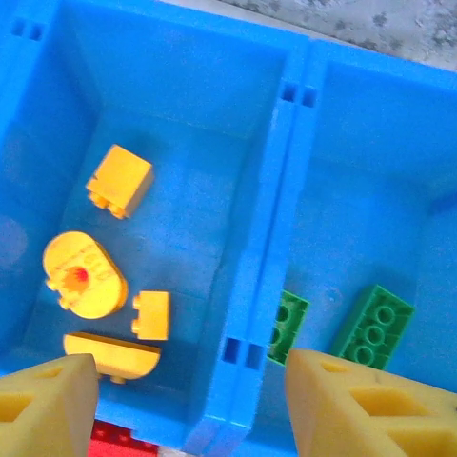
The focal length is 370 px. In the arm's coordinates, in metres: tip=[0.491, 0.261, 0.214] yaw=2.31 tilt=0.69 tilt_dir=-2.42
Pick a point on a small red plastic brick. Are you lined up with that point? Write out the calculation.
Small red plastic brick: at (111, 440)
Going straight down, the gripper lands at: (187, 340)
Error right in the picture ≈ -0.050 m
Error up in the picture ≈ -0.061 m
Picture right, in the arm's axes = (cos(yaw), sin(yaw)) = (cos(2.31), sin(2.31)) = (-0.674, 0.739)
Picture up, in the arm's axes = (-sin(yaw), cos(yaw)) = (-0.739, -0.674)
Move = error right × picture right + error up × picture up = -0.050 × (-0.674, 0.739) + (-0.061) × (-0.739, -0.674) = (0.079, 0.004) m
Goal = tip + move = (0.491, 0.261) + (0.079, 0.004) = (0.570, 0.265) m
Distance to move = √(0.079² + 0.004²) = 0.079 m
Lined up (within 0.02 m)? 0.079 ≥ 0.02, so no
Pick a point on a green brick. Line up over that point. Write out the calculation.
Green brick: at (371, 332)
Going straight down, the gripper lands at: (187, 340)
Error right in the picture ≈ 0.132 m
Error up in the picture ≈ 0.002 m
Picture right, in the arm's axes = (cos(yaw), sin(yaw)) = (cos(2.31), sin(2.31)) = (-0.674, 0.739)
Picture up, in the arm's axes = (-sin(yaw), cos(yaw)) = (-0.739, -0.674)
Move = error right × picture right + error up × picture up = 0.132 × (-0.674, 0.739) + 0.002 × (-0.739, -0.674) = (-0.090, 0.096) m
Goal = tip + move = (0.491, 0.261) + (-0.090, 0.096) = (0.401, 0.357) m
Distance to move = √((-0.090)² + 0.096²) = 0.132 m
Lined up to begin with (within 0.02 m)? 0.132 ≥ 0.02, so no
